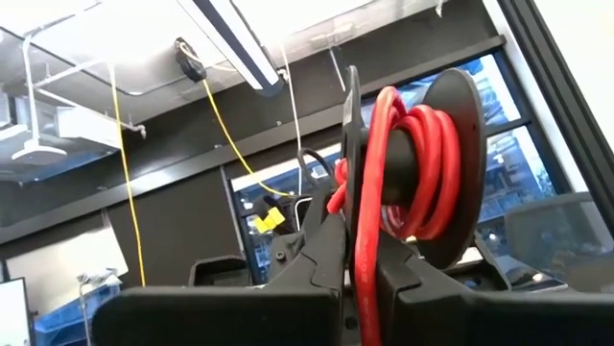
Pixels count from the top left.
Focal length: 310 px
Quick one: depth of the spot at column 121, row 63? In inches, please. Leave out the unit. 117.3
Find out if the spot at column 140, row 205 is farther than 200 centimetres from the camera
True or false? true
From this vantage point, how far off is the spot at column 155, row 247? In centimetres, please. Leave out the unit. 354.2
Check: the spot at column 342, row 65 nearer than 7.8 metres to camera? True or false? true
